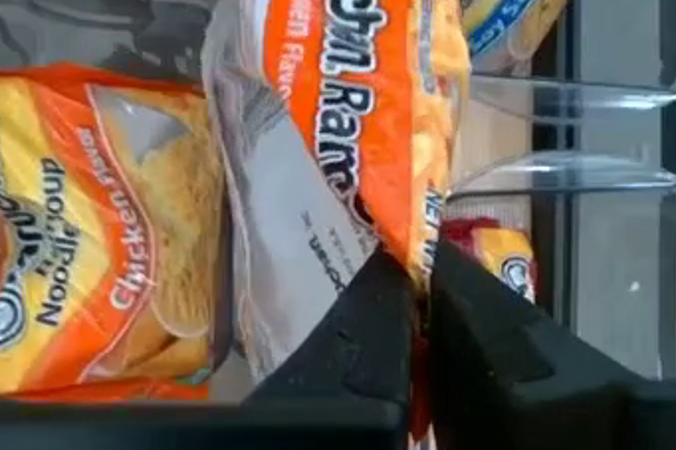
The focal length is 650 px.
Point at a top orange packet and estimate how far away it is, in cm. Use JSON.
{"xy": [355, 42], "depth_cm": 10.2}
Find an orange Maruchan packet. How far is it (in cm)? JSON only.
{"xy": [82, 183], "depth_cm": 22.3}
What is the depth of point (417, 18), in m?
0.103
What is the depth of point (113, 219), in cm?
22.5
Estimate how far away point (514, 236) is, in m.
0.347
